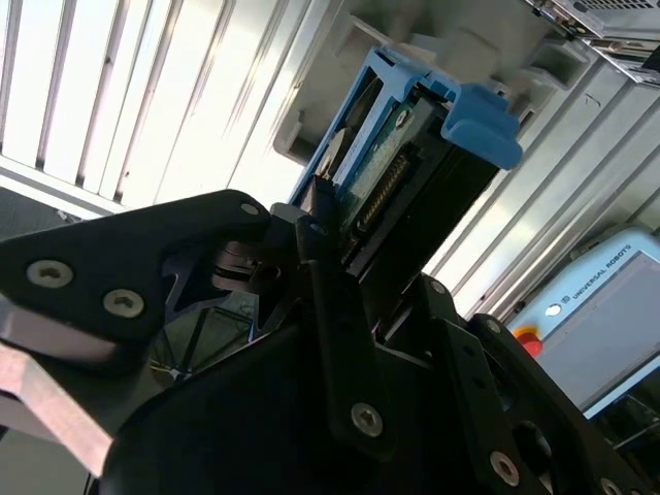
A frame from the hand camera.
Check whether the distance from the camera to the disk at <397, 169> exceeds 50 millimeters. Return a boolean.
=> true
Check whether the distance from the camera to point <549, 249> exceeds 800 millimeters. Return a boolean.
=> false
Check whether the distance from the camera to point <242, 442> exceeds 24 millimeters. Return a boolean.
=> true
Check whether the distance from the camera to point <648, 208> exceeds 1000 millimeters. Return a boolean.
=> false
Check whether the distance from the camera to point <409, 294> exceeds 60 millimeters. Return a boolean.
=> true
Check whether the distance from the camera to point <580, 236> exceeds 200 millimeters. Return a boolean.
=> true
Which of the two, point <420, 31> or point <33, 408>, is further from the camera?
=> I think point <420, 31>.
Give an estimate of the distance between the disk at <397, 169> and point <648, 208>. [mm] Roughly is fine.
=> Looks like 488 millimeters.
